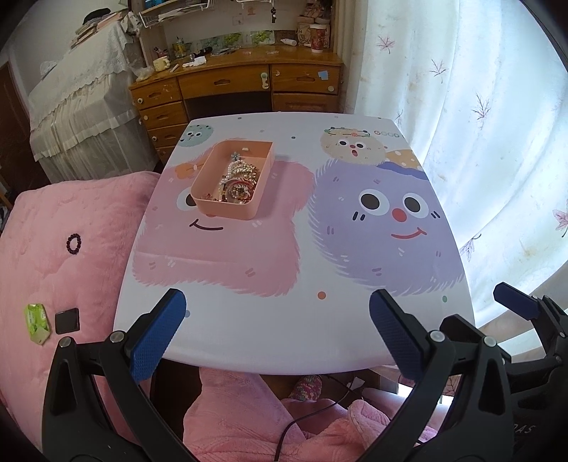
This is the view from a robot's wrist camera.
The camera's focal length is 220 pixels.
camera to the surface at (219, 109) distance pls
41.9 in
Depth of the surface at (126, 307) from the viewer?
12.1 in
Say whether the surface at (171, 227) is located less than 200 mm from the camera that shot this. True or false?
false
